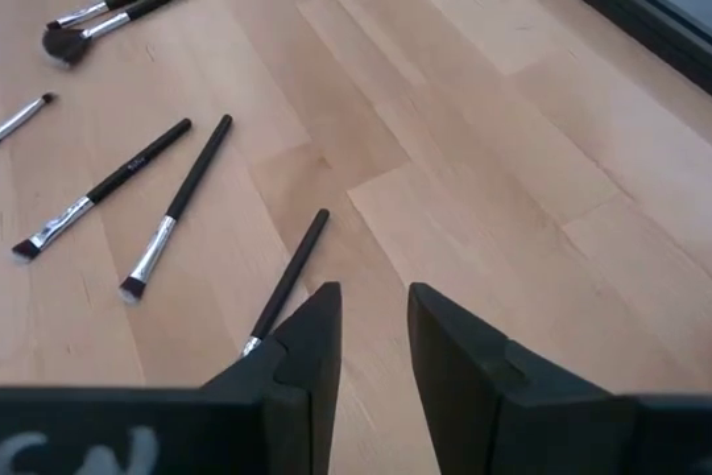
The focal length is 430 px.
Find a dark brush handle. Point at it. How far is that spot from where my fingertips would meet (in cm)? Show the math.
Where the fingertips would meet: pixel (379, 309), depth ≈ 10.9 cm
Dark brush handle: pixel (158, 145), depth ≈ 28.2 cm
Ahead = object depth - fingertip depth = 28.2 - 10.9 = 17.3 cm
Right of the fingertips ≈ -12.8 cm
Down from the fingertips ≈ -7.8 cm
Distance = √(ahead² + right² + down²) = √(17.3² + (-12.8)² + (-7.8)²) = 22.9 cm
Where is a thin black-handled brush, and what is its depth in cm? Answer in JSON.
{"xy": [132, 288], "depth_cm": 23.6}
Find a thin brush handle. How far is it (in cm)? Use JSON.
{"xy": [206, 157], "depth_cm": 27.5}
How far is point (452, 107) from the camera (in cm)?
28.6
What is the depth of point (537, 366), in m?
0.066
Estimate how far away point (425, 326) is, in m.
0.089
